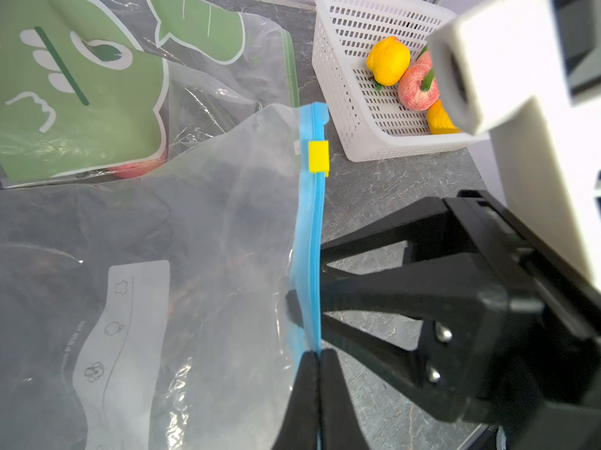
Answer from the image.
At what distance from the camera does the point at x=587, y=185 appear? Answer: 6.4cm
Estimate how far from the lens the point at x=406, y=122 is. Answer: 47.5cm
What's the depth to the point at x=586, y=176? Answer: 6.4cm
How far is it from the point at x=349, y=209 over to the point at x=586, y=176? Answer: 30.7cm
